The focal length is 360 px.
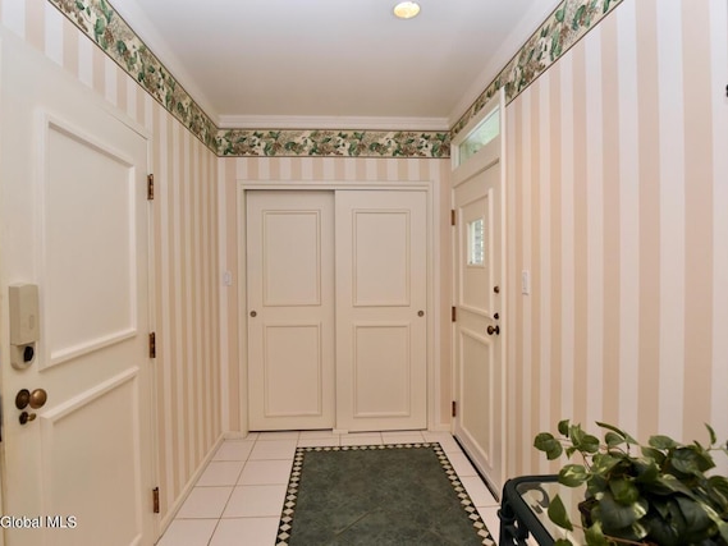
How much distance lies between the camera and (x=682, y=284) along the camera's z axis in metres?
0.95

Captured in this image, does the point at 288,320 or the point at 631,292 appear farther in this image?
the point at 288,320

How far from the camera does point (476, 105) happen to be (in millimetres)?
2245

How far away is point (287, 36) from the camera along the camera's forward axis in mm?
1696

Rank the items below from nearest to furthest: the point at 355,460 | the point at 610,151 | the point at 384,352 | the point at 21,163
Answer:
the point at 21,163 → the point at 610,151 → the point at 355,460 → the point at 384,352

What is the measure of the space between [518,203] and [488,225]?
345 millimetres

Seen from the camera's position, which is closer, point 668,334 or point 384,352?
point 668,334

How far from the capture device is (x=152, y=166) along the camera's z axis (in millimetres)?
1654

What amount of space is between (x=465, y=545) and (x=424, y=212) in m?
2.05

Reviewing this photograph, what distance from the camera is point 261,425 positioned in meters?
2.76

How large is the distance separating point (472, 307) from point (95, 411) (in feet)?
6.63

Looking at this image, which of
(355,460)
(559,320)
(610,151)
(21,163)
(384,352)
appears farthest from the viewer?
(384,352)

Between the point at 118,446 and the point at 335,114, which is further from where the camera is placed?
the point at 335,114

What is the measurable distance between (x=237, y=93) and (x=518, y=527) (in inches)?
100

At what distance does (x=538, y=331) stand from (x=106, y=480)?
1835 mm

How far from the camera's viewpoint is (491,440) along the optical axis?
2065 mm

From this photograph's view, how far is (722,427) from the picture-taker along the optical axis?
2.81 ft

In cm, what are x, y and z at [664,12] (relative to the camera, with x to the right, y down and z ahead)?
(82, -71, 99)

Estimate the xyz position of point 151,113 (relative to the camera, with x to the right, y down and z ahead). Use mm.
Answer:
(-1010, -759, 1674)

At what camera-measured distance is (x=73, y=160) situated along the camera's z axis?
1.15 metres

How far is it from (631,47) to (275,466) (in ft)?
8.75

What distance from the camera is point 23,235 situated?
3.14 ft

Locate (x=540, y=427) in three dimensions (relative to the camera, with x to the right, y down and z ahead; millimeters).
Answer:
(794, 697, 1614)
